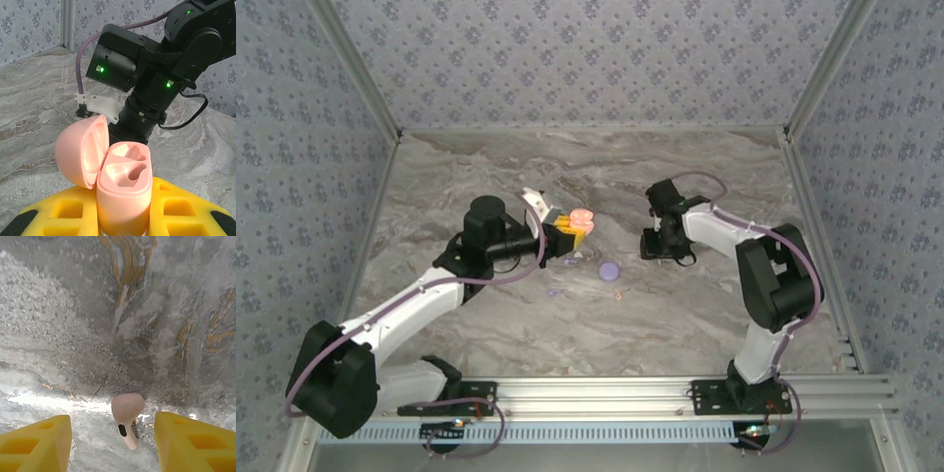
Tell the distance of the fingers tips to the small pale pink plastic earbud located at <126, 412>. I need it in m. Leave out the unit. Answer: 0.011
